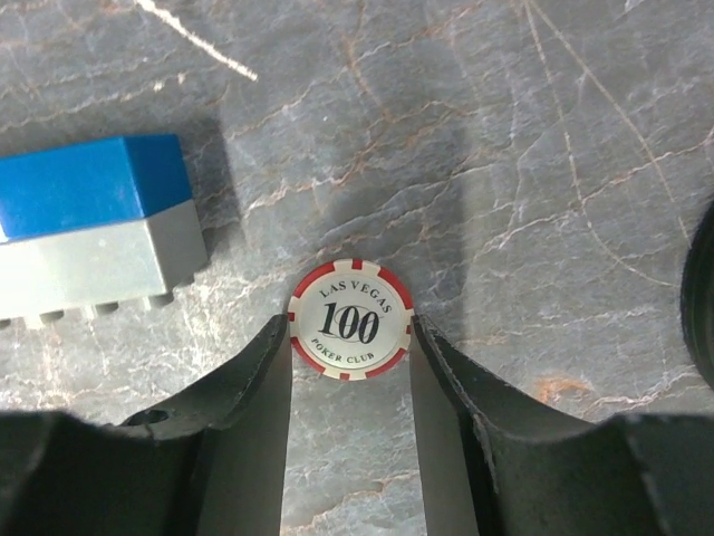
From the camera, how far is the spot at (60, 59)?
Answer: about 5.3 inches
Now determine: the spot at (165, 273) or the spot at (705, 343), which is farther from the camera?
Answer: the spot at (705, 343)
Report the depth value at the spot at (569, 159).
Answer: about 5.4 inches
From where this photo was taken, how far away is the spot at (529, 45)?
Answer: about 5.1 inches
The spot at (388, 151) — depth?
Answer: about 5.5 inches
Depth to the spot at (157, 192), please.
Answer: about 4.8 inches
